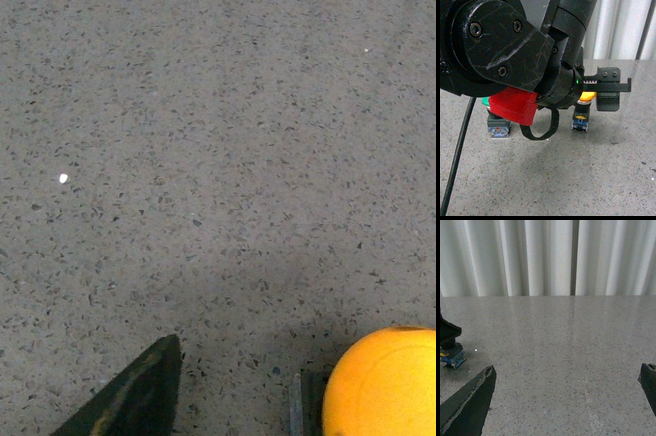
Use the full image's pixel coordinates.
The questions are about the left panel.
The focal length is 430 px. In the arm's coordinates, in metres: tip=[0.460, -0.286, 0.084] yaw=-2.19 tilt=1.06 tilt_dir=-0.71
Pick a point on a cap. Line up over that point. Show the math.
Cap: pixel (416, 416)
Going straight down, the gripper lands at: (279, 393)
Offset right in the image ~ 0.013 m
Offset up in the image ~ -0.019 m
Image right, in the arm's axes = (cos(yaw), sin(yaw)) = (cos(-2.19), sin(-2.19)) = (-0.580, -0.814)
Image up, in the arm's axes = (-sin(yaw), cos(yaw)) = (0.814, -0.580)
Move = offset right * image right + offset up * image up = 0.013 * (-0.580, -0.814) + (-0.019) * (0.814, -0.580) = (-0.023, 0.000) m
Goal = tip + move = (0.460, -0.286) + (-0.023, 0.000) = (0.437, -0.286) m
Length of the move = sqrt((-0.023)**2 + 0.000**2) = 0.023 m
Lined up before moving (within 0.02 m)? 0.023 >= 0.02, so no
